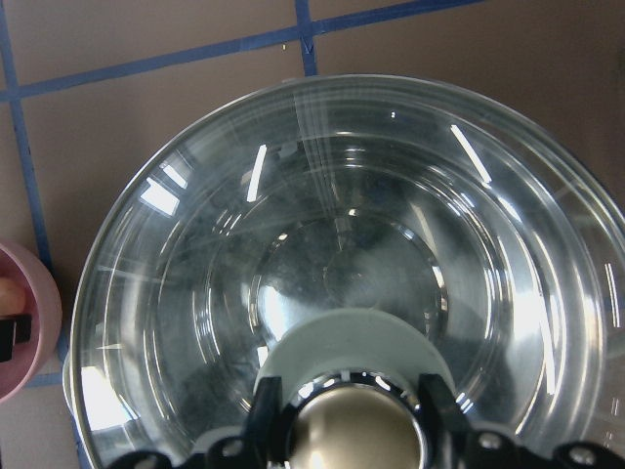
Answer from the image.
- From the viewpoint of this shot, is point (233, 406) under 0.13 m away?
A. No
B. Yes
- A
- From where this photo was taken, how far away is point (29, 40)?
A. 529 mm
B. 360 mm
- B
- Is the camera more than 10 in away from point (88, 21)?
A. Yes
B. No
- A
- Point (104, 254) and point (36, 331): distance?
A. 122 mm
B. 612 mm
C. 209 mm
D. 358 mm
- C
